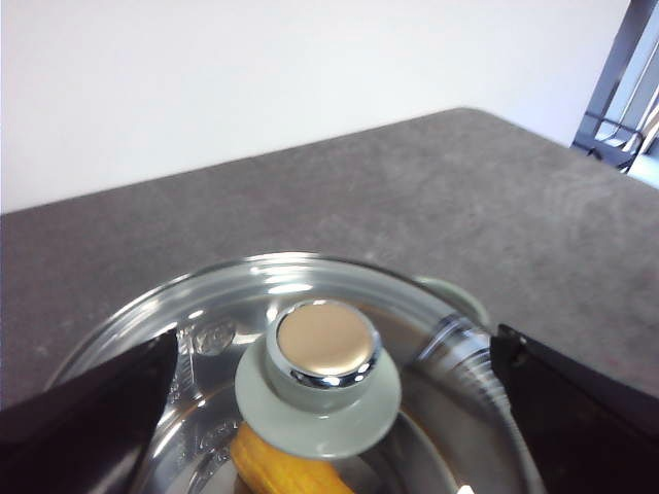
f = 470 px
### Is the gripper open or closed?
The gripper is open, with its two dark fingers wide apart.

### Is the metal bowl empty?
No, it has things in it.

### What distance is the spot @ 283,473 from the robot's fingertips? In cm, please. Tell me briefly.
Around 14.5 centimetres, I'd say.

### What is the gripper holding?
Nothing, it appears empty.

